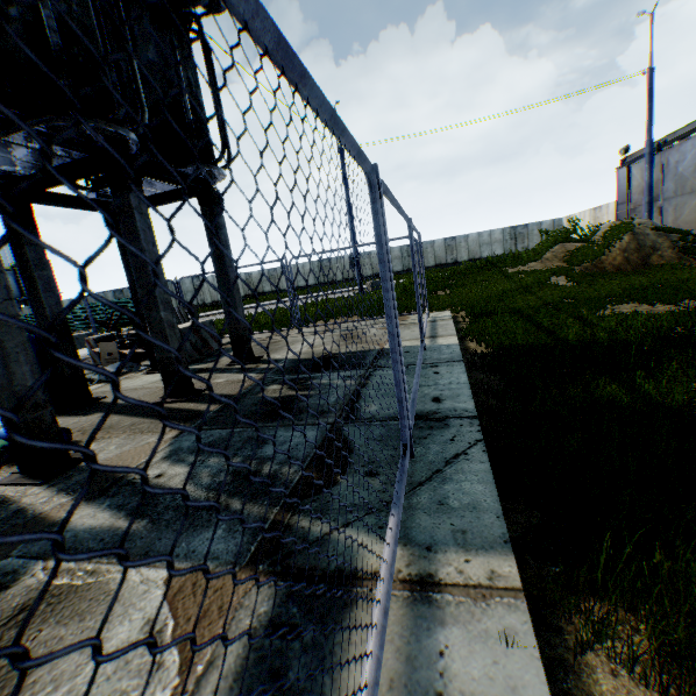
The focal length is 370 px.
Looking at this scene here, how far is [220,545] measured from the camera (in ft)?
7.57

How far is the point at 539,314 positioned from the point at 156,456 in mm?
7779

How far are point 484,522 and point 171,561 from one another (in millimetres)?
2141

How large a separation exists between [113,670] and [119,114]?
5840 millimetres

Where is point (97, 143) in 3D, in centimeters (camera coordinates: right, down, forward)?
(-346, -281, 512)

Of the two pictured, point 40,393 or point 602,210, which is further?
point 602,210

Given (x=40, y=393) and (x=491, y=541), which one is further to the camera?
(x=40, y=393)

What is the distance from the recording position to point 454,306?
11.6 meters

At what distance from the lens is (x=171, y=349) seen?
19.8 inches

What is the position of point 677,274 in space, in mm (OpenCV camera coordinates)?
(9320, -2061, 10826)

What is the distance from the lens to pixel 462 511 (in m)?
2.30

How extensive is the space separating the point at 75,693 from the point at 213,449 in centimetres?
188

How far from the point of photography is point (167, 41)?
21.3 feet

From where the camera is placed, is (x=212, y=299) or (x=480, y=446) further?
(x=212, y=299)

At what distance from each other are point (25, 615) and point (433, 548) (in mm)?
2278

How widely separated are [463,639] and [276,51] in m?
2.15

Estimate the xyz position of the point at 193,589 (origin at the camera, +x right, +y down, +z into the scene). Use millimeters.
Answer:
(-844, 1325, 1985)

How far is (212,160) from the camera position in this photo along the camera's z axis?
23.7 feet

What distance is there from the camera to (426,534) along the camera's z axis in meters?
2.15

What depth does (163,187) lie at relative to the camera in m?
7.63

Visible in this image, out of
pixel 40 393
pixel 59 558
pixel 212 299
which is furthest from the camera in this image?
pixel 212 299

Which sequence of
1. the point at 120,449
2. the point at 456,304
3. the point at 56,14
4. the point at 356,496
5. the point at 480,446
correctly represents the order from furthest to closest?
the point at 456,304 > the point at 56,14 > the point at 120,449 > the point at 480,446 > the point at 356,496

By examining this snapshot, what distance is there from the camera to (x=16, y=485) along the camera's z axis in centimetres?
357
